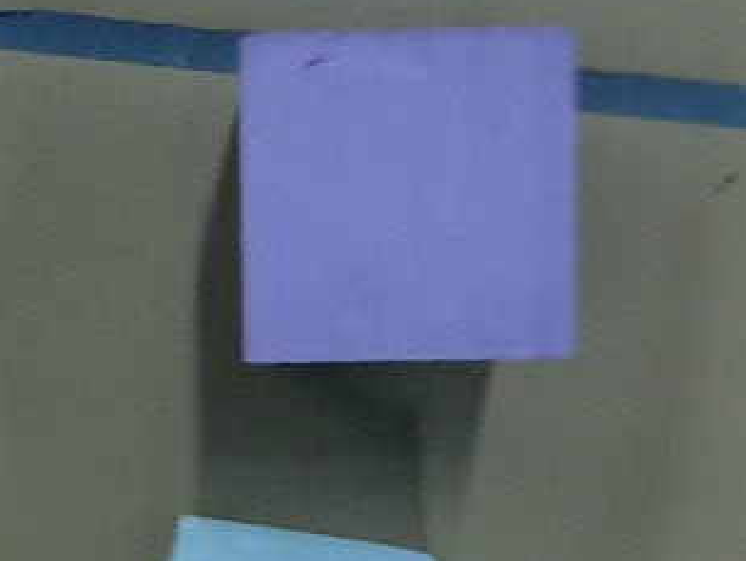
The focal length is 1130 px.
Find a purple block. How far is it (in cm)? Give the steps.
Position in the image: (403, 154)
Edge pixels: (243, 197), (574, 192)
Apparent size = √((574 - 243)² + (197 - 192)²) = 331 px
Actual size ≈ 6.0 cm
Depth = focal length · actual size / apparent size = 1130 · 6.0 / 331 = 20.5 cm
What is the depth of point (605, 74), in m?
0.262
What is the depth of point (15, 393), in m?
0.264
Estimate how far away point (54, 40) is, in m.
0.264
